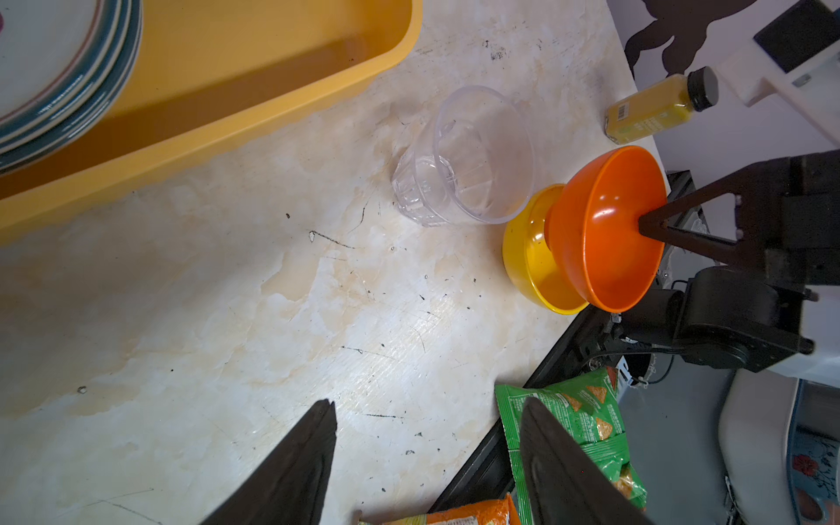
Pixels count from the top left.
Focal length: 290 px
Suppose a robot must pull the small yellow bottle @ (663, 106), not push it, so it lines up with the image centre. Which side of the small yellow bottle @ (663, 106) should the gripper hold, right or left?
Left.
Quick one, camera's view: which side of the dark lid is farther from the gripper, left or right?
Right.
